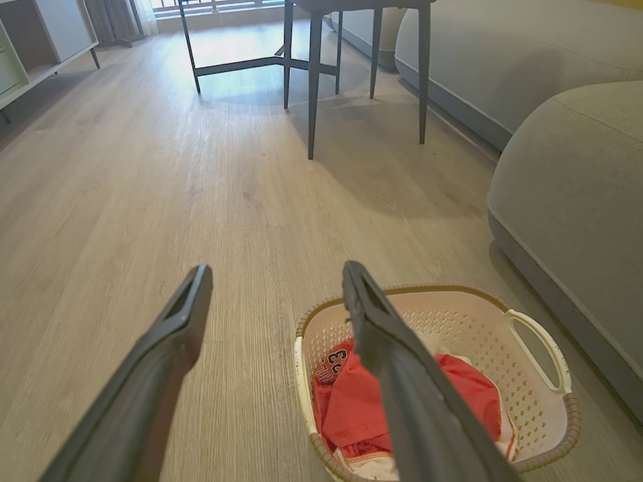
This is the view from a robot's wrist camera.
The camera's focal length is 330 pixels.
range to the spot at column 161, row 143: 118.6 cm.
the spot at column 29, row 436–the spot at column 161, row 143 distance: 101.3 cm.
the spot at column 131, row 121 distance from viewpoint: 133.7 cm.
